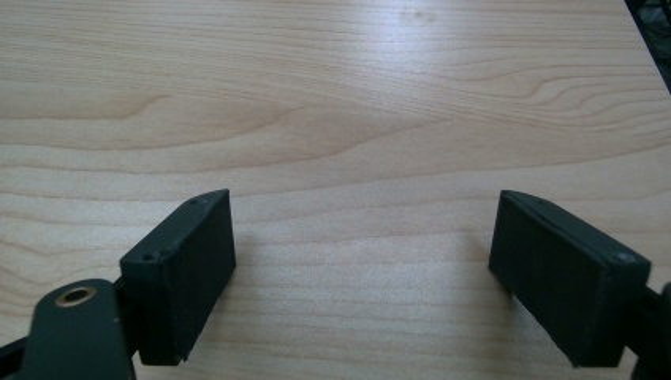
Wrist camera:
Q: Between pixel (595, 81) and pixel (505, 117), how far is it, in centimeters?
A: 4.7
Q: Estimate, in the real 3D scene, the distance from pixel (443, 119) to pixel (217, 262). (in centimeters)
A: 9.8
Q: Given 5.4 centimetres, is pixel (204, 271) nearer the camera than that? Answer yes or no.
A: No.
Q: Pixel (611, 32) is how far from pixel (437, 206), in centimeters?
A: 12.9
Q: Estimate how far from the lens pixel (437, 206) is. (in centimeters)
A: 11.5
Q: Tell me the distance from the viewpoint to pixel (611, 32). (in centimeters)
A: 15.8
